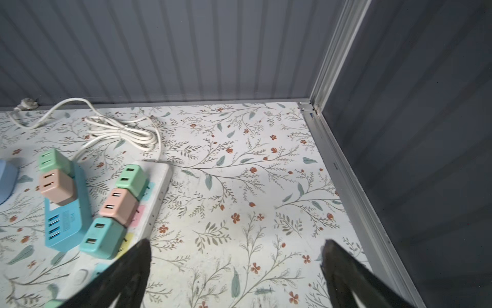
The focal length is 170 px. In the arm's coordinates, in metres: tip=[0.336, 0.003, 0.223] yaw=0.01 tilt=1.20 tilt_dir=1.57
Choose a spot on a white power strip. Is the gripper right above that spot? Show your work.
White power strip: at (159, 189)
Spot straight below the gripper: (231, 289)
Offset right in the image: about -0.135 m
Offset up in the image: about 0.137 m
Image right, in the arm's axes = (cos(yaw), sin(yaw)) = (cos(0.01), sin(0.01)) = (1.000, 0.010)
Image up, in the arm's axes = (-sin(yaw), cos(yaw)) = (-0.010, 1.000)
Move = offset right * image right + offset up * image up = -0.135 * (1.000, 0.010) + 0.137 * (-0.010, 1.000) = (-0.136, 0.136) m
Goal = tip + move = (0.336, 0.003) + (-0.136, 0.136) = (0.200, 0.139) m
Distance to move = sqrt((-0.136)^2 + 0.136^2) = 0.192 m
Lined up (within 0.02 m)? 0.192 >= 0.02, so no
